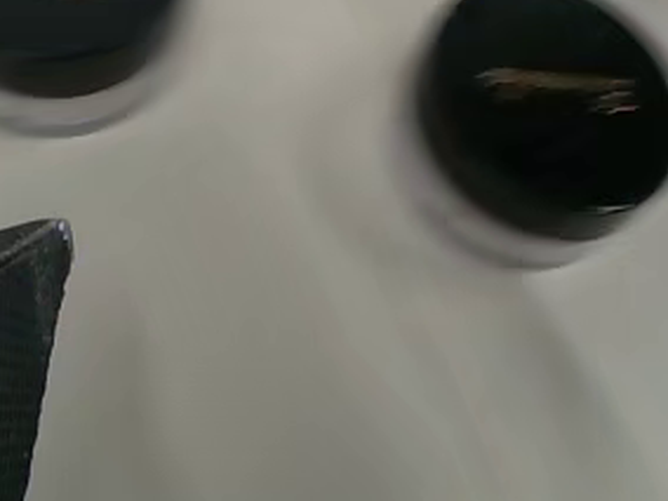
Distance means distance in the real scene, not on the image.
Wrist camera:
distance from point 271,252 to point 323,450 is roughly four centimetres
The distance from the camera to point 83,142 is seventeen centimetres.
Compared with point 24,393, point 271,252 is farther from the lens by eight centimetres.
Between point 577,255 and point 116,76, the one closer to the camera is point 116,76.
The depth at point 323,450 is sixteen centimetres.
